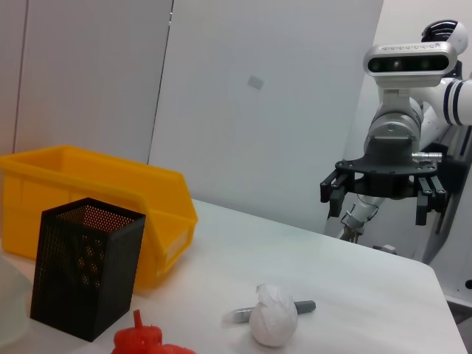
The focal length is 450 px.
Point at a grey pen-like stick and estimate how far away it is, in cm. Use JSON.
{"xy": [238, 316], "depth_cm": 50.3}
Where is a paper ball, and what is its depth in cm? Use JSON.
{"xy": [274, 316], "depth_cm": 45.4}
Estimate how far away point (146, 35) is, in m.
0.820
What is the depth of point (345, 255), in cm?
78.7
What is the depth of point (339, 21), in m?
0.842
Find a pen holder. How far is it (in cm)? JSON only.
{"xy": [89, 245], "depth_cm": 40.4}
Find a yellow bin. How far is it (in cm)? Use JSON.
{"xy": [46, 178], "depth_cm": 51.2}
